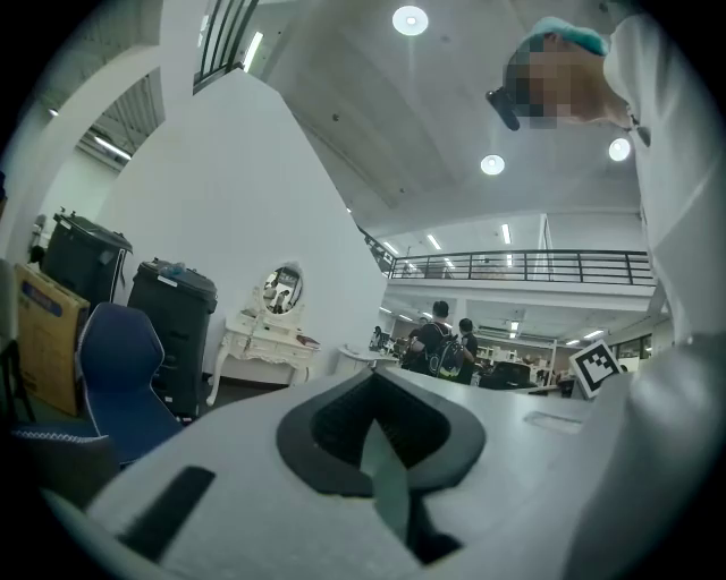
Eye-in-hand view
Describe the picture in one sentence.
A fisheye view of a large white indoor space with a person in a teal cap leaning in at the right, a blue chair, black bins and an ornate white dressing table on the left, and people with backpacks near a balcony in the background.
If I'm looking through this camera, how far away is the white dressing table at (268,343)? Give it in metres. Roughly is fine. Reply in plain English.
Around 1.4 metres.
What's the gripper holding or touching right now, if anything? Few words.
nothing clearly visible
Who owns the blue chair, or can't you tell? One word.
Unknown
